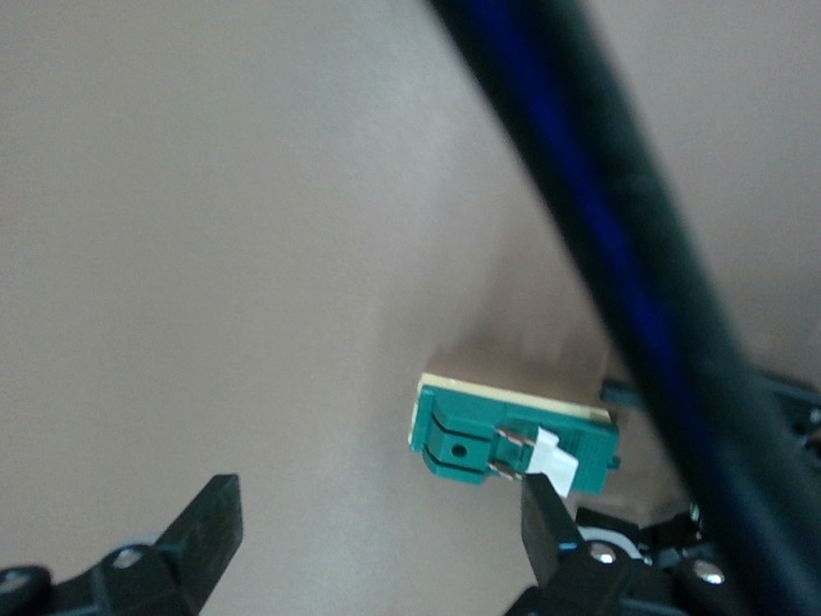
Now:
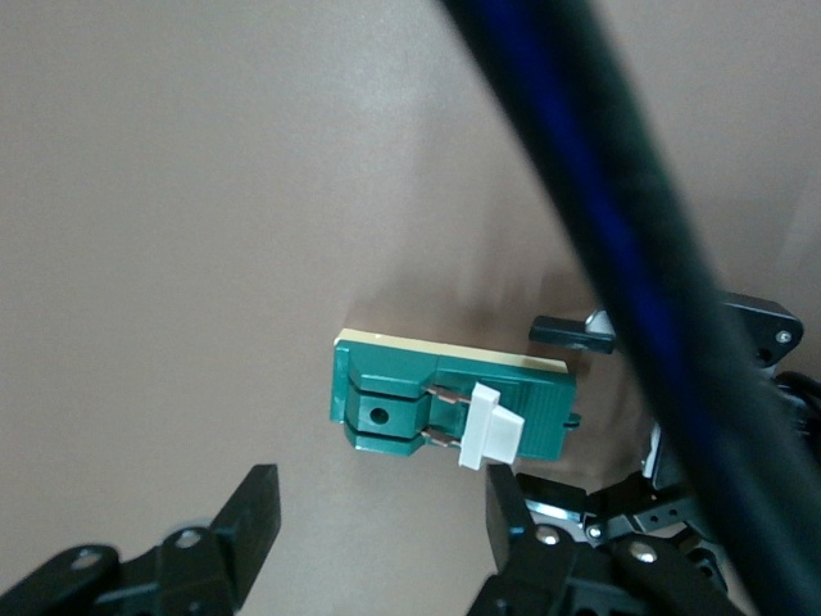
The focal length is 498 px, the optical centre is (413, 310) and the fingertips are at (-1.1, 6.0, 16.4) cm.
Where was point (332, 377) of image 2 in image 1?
[415, 414]
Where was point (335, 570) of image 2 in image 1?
[397, 577]
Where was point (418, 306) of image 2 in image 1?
[489, 358]
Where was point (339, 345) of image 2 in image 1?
[423, 389]
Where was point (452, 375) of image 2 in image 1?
[519, 420]
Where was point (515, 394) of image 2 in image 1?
[568, 438]
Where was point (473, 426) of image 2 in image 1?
[536, 464]
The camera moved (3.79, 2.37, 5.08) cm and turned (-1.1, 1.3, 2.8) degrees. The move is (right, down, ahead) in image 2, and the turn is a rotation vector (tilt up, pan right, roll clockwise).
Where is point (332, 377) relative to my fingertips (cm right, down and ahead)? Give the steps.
In image 1: (415, 414)
Lens distortion: small
Without the rotation = (415, 414) rotated by (1.1, -1.3, -2.8) degrees = (409, 404)
Disparity in x = 409 - 332 = 77 px
Pixels from centre = 409 - 413 = -4 px
Depth = (focal length * move right - pixels from centre * move ahead) / disparity = (498 * 3.79 - (-4) * 5.08) / 77 = (1887.42 - (-20.32)) / 77 = 1907.74 / 77 = 24.8 cm
Right of the camera = (x - centre x) * depth / focal length = (332 - 413) * 24.8 / 498 = -4.0 cm
Down from the camera = (y - centre y) * depth / focal length = (377 - 310) * 24.8 / 498 = 3.3 cm
From the fingertips = (right, down, depth) - fingertips = (-4.0, 3.3, 24.8) - (-1.1, 6.0, 16.4) = (-2.9, -2.7, 8.4) cm
Is that point where the fingertips would close? no
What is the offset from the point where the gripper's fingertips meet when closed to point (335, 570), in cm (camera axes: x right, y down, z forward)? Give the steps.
In image 1: (397, 577)
Lens distortion: small
Without the rotation = (397, 577) rotated by (1.1, -1.3, -2.8) degrees = (399, 566)
Disparity in x = 399 - 335 = 64 px
Pixels from centre = 399 - 413 = -14 px
Depth = (focal length * move right - pixels from centre * move ahead) / disparity = (498 * 3.79 - (-14) * 5.08) / 64 = (1887.42 - (-71.12)) / 64 = 1958.54 / 64 = 30.6 cm
Right of the camera ≈ -4.9 cm
Down from the camera ≈ 16.2 cm
From the fingertips = (right, down, depth) - fingertips = (-4.9, 16.2, 30.6) - (-1.1, 6.0, 16.4) = (-3.8, 10.2, 14.2) cm
Is that point where the fingertips would close? no
